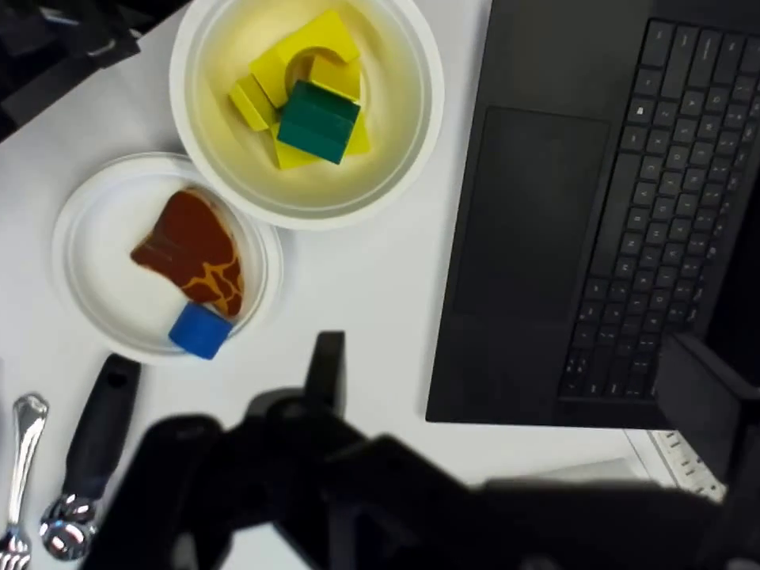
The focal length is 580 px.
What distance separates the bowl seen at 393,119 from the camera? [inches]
14.9 in
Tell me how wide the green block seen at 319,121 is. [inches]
1.7 in
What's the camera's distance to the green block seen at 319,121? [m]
0.336 m
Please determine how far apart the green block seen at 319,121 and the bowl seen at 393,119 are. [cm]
6.1 cm
